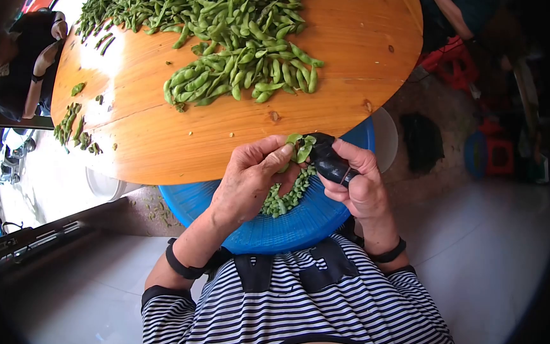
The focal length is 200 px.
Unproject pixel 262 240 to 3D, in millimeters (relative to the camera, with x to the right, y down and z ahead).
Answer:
(-22, 130, 353)

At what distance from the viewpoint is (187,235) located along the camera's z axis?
0.229 meters

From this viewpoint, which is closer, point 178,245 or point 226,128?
point 178,245

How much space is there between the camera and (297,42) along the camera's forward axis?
270 millimetres

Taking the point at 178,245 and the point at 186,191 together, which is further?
the point at 186,191

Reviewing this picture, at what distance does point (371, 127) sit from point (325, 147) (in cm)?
15.8

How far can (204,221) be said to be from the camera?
0.716 feet

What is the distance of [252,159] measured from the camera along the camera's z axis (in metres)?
0.222

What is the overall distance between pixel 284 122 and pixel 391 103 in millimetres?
1111

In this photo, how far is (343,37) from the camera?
0.269m

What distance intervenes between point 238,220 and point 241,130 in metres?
0.134

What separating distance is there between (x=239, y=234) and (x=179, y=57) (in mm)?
350

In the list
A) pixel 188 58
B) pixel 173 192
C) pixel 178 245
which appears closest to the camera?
pixel 178 245

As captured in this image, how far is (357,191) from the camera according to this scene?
0.206 m

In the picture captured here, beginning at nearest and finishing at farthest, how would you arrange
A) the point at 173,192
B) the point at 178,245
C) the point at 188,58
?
the point at 178,245, the point at 188,58, the point at 173,192

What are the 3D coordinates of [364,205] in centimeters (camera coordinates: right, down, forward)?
(10.5, 4.0, 21.1)

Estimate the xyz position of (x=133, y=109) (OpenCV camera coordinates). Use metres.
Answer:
(-0.258, -0.112, 0.273)

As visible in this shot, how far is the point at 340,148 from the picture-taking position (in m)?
0.223

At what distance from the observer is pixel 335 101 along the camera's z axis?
28.2 centimetres

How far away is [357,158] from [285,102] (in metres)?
0.135

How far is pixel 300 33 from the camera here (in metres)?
0.268

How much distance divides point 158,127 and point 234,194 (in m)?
0.191
